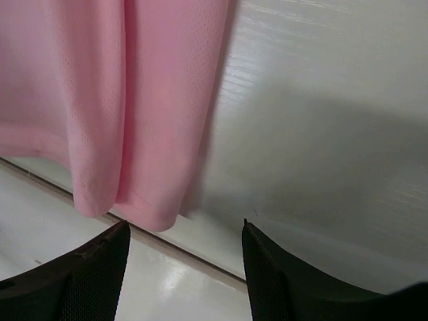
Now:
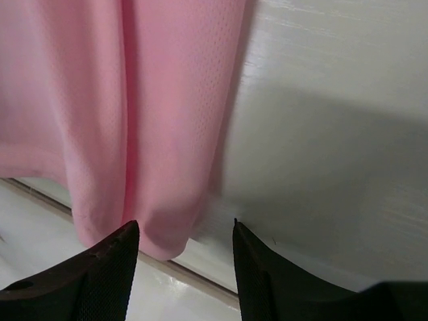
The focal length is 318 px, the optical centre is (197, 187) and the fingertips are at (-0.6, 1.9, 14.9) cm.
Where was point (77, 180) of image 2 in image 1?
[78, 152]
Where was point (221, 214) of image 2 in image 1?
[209, 187]
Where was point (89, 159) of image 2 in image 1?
[89, 132]
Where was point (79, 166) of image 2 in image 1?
[80, 138]
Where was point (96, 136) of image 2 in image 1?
[97, 111]
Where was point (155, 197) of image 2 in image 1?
[148, 171]
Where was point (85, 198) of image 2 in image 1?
[84, 168]
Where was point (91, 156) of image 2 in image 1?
[91, 129]
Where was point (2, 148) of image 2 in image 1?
[4, 128]
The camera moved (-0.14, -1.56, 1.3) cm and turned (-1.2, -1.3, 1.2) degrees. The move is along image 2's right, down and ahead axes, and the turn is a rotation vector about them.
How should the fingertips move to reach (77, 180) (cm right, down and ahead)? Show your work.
Same point in image 1: (78, 152)
Lens distortion: small
Without the rotation = (78, 152) rotated by (1.2, 1.3, -1.2) degrees = (85, 148)
Disparity in y = 148 - 180 = -32 px
Pixels from centre = 148 - 187 = -39 px
Depth = (focal length · move down - pixels from centre · move ahead) / disparity = (318 · (-1.56) - (-39) · 1.3) / (-32) = (-496.08 - (-50.7)) / (-32) = -445.38 / (-32) = 13.9 cm
Right of the camera = (x - centre x) · depth / focal length = (77 - 197) · 13.9 / 318 = -5.2 cm
Down from the camera = (y - centre y) · depth / focal length = (180 - 187) · 13.9 / 318 = -0.3 cm
From the fingertips = (right, down, depth) - fingertips = (-5.2, -0.3, 13.9) - (-0.6, 1.9, 14.9) = (-4.6, -2.2, -1.0) cm
Between the fingers? no
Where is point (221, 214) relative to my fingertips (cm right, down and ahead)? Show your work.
Same point in image 1: (209, 187)
Lens distortion: small
Without the rotation = (209, 187) rotated by (1.2, 1.3, -1.2) degrees = (216, 180)
Disparity in y = 180 - 214 = -34 px
Pixels from centre = 180 - 187 = -7 px
Depth = (focal length · move down - pixels from centre · move ahead) / disparity = (318 · (-1.56) - (-7) · 1.3) / (-34) = (-496.08 - (-9.1)) / (-34) = -486.98 / (-34) = 14.3 cm
Right of the camera = (x - centre x) · depth / focal length = (221 - 197) · 14.3 / 318 = 1.1 cm
Down from the camera = (y - centre y) · depth / focal length = (214 - 187) · 14.3 / 318 = 1.2 cm
From the fingertips = (right, down, depth) - fingertips = (1.1, 1.2, 14.3) - (-0.6, 1.9, 14.9) = (1.7, -0.7, -0.6) cm
Between the fingers? yes
